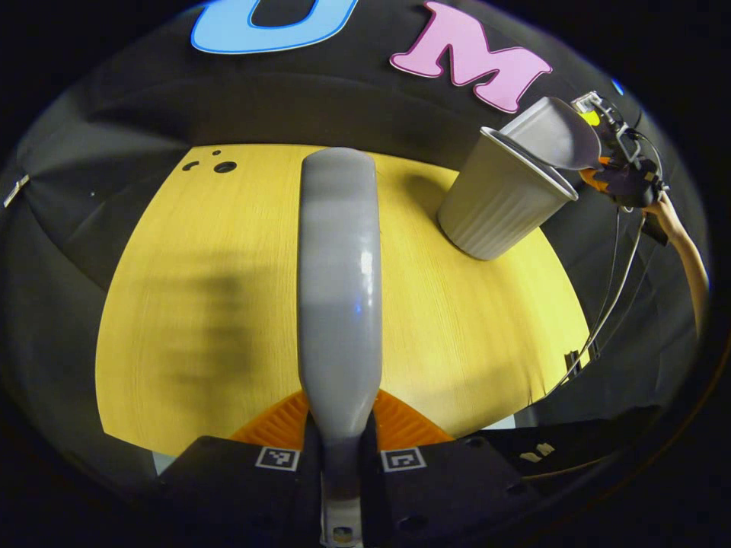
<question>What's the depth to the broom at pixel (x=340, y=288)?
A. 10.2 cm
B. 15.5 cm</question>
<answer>A</answer>
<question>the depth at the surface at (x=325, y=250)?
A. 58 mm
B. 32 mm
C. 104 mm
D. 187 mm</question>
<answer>C</answer>
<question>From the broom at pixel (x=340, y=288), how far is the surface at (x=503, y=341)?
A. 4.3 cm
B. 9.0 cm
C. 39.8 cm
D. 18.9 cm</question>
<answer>C</answer>
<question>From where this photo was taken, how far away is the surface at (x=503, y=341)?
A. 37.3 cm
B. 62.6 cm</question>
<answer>A</answer>
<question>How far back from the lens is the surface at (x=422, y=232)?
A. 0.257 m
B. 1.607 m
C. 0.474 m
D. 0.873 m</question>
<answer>C</answer>
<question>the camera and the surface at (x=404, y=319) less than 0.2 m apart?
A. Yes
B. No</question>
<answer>B</answer>
